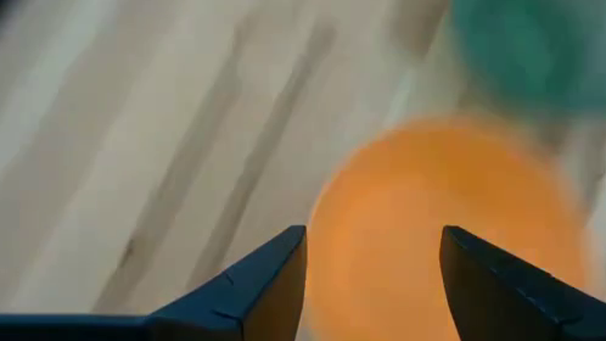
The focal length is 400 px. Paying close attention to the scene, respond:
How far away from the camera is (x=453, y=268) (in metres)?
0.091

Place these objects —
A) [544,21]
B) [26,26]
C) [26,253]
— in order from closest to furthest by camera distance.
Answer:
[26,253] → [26,26] → [544,21]

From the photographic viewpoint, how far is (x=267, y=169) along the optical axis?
27.3 cm

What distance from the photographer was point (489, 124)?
0.296 meters

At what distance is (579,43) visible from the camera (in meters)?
0.313

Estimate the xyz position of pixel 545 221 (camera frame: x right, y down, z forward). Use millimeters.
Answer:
(155, 32, 238)

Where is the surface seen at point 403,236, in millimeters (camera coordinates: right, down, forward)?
(70, 46, 266)

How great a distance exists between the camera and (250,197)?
0.881 feet

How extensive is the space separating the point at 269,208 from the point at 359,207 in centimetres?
6.1

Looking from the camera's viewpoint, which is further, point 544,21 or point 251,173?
point 544,21

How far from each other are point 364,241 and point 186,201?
121 millimetres

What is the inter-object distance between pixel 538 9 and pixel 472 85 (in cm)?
9.8

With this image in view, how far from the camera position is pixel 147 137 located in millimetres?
271

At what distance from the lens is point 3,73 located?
0.270m

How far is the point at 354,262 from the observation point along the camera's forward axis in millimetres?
261

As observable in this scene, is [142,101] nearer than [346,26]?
Yes

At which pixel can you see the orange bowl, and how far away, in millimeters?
(398, 242), 266 millimeters

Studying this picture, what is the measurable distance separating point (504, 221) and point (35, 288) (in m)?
0.297
